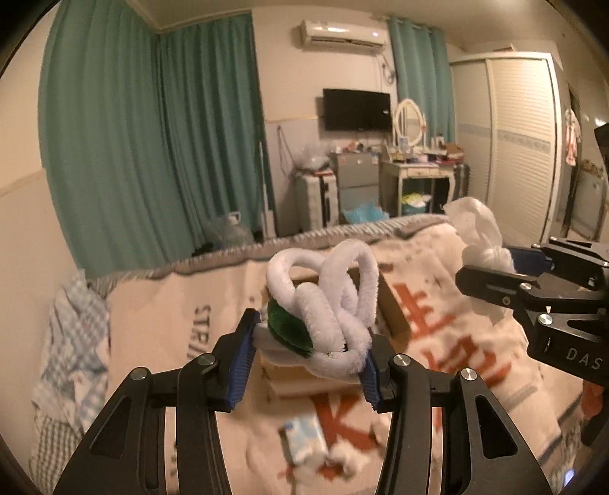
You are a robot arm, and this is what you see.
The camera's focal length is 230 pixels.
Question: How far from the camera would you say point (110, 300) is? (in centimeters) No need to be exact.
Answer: Close to 43 cm.

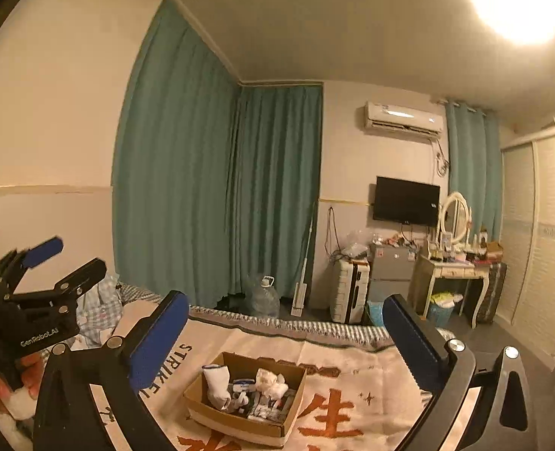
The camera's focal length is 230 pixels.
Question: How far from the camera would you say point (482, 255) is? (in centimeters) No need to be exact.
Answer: Close to 159 cm.

